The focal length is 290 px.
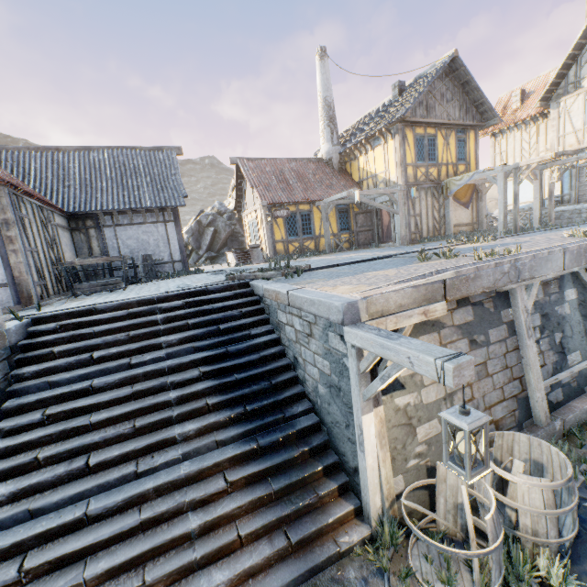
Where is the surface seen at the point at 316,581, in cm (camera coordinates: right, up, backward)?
(28, -351, -357)

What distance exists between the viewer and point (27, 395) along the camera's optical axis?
4688 millimetres

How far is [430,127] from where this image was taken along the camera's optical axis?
15125 mm

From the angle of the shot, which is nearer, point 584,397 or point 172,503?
point 172,503

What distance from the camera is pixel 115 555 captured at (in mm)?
3453

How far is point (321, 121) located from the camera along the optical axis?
1822cm

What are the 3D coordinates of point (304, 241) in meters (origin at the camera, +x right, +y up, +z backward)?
(0.63, 2.87, -16.23)

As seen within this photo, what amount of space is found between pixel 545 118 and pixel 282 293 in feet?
77.4

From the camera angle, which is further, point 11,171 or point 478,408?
point 11,171

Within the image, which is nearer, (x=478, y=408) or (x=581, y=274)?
(x=478, y=408)

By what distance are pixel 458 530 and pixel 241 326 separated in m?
4.67

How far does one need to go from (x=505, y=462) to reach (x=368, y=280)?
3.16 meters

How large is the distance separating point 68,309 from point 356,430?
6028 millimetres

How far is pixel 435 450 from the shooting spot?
14.3ft

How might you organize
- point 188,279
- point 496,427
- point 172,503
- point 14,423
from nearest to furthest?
point 172,503, point 14,423, point 496,427, point 188,279

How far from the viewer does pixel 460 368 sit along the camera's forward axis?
7.61 ft

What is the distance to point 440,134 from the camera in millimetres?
15453

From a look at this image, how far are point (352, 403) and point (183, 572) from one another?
9.22 feet

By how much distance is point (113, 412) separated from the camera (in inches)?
181

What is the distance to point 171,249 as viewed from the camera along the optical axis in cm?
1323

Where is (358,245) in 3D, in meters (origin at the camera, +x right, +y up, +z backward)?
(3.82, 2.84, -17.33)

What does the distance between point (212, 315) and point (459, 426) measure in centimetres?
507

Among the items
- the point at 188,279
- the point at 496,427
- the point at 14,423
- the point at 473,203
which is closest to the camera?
the point at 14,423
